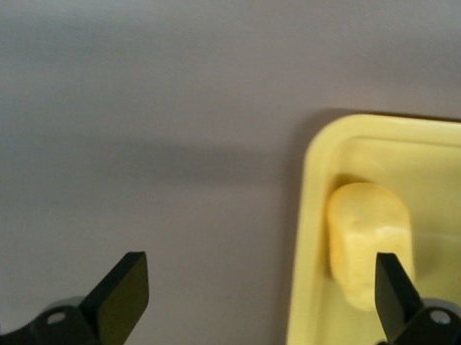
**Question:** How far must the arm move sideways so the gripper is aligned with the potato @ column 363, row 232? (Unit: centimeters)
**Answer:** Right: 5.8 centimeters.

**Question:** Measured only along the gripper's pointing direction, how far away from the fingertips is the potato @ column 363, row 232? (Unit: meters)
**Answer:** 0.075 meters.

